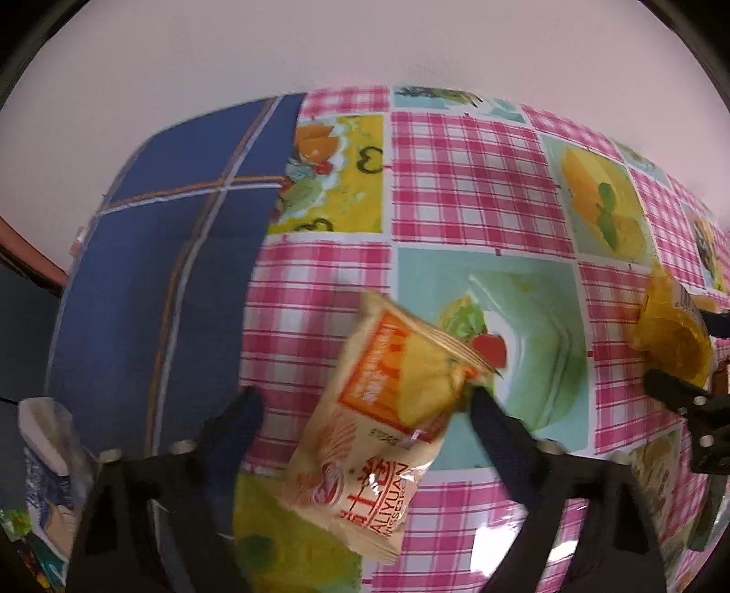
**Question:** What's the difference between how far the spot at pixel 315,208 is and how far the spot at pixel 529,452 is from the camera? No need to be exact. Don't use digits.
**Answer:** Ten centimetres.

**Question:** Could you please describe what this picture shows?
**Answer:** A black gripper is positioned around a small printed food packet on a colourful patterned tablecloth, with another orange-yellow item at the right edge.

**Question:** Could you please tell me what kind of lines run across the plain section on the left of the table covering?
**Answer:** Crossing brown and white stripes

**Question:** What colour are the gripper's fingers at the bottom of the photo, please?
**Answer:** Black

